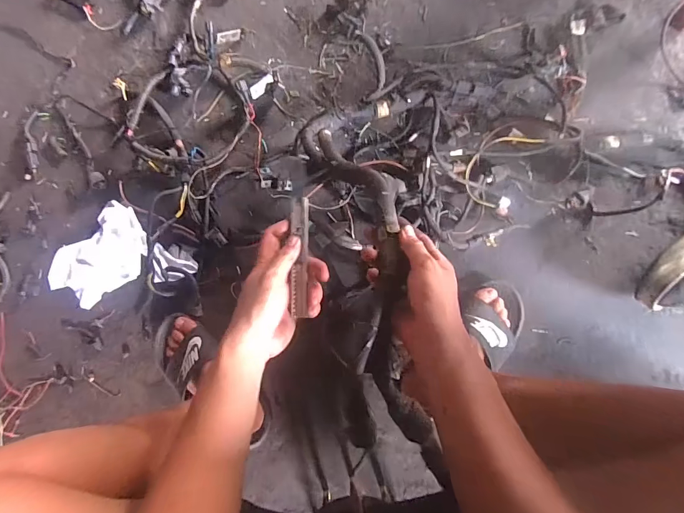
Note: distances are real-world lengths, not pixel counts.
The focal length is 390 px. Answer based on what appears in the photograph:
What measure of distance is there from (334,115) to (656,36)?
2.070 feet

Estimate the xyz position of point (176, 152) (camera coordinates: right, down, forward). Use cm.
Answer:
(-35.0, -21.8, 77.7)

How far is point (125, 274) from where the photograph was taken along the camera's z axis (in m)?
0.757

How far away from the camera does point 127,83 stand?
0.801 meters

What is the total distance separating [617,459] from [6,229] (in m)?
1.091

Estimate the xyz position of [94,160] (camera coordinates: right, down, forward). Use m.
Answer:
(-0.532, -0.207, 0.775)

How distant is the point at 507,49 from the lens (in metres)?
0.826

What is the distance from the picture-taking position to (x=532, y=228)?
76.7cm

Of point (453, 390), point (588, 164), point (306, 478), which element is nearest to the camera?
point (453, 390)

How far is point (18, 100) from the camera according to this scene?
0.819 meters

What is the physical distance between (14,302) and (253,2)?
2.736 feet

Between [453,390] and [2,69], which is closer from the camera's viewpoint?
[453,390]

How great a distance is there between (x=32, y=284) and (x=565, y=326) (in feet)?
3.491

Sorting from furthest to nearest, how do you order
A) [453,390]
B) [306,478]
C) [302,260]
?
[306,478] > [302,260] > [453,390]

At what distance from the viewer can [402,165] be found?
780 millimetres

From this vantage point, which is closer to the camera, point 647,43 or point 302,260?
point 302,260

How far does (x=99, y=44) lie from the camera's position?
0.833 metres

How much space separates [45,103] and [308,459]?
0.956 meters

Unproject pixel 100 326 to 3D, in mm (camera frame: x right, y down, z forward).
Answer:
(-498, 144, 746)

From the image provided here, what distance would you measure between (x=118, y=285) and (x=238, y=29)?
606 mm

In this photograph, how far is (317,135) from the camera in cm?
72.6

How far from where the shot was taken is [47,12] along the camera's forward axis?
33.26 inches

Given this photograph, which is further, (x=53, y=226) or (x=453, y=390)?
(x=53, y=226)
